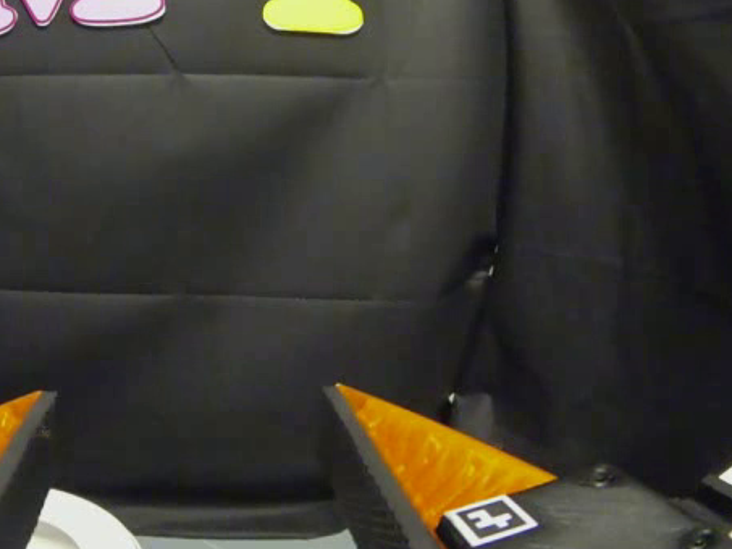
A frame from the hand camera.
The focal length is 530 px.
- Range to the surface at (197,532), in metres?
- ~0.910 m
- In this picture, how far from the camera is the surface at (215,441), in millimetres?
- ~869 mm
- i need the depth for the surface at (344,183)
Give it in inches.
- ~33.6 in
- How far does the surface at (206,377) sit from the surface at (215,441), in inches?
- ~5.9 in
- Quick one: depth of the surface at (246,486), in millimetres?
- ~919 mm
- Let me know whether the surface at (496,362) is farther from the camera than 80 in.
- No
